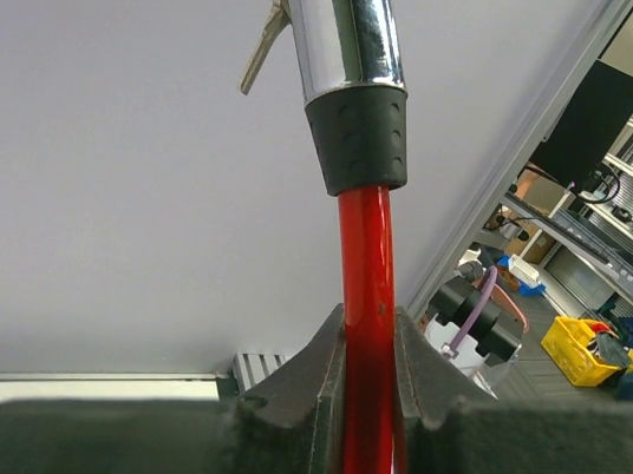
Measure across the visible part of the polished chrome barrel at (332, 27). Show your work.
Physical size ≈ 2.2 cm
Opposite edges: (294, 34), (392, 18)
Size in pixels = √((392 − 294)² + (34 − 18)²) = 99 px
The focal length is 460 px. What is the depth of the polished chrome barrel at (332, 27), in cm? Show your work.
Distance from the camera = focal length × physical size ÷ size in pixels = 460 × 2.2 ÷ 99 = 10.2 cm
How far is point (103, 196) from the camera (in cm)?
53.9
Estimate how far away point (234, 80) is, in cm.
50.9
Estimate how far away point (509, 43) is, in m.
0.626
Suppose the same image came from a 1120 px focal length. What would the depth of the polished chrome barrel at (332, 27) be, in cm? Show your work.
Distance from the camera = focal length × physical size ÷ size in pixels = 1120 × 2.2 ÷ 99 = 24.9 cm
